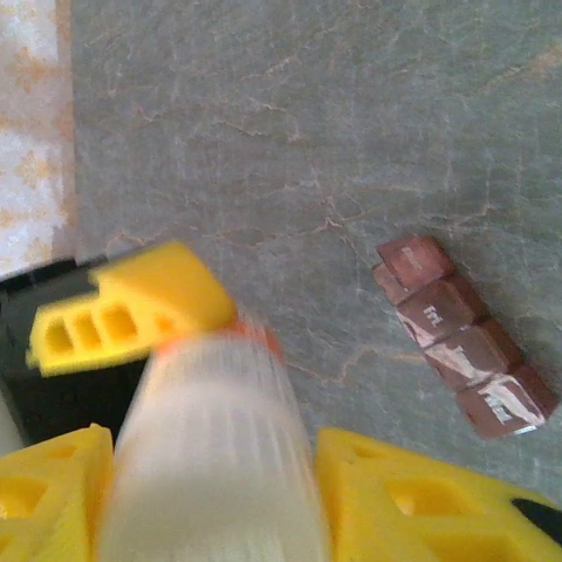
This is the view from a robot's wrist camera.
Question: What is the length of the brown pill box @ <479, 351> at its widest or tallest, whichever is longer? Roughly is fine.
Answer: 4 centimeters

